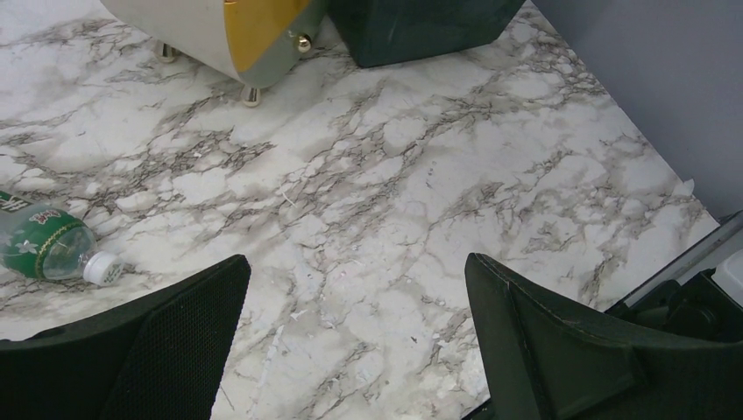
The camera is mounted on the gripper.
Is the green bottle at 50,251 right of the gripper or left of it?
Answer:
left
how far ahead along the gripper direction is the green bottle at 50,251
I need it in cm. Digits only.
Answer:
10.6
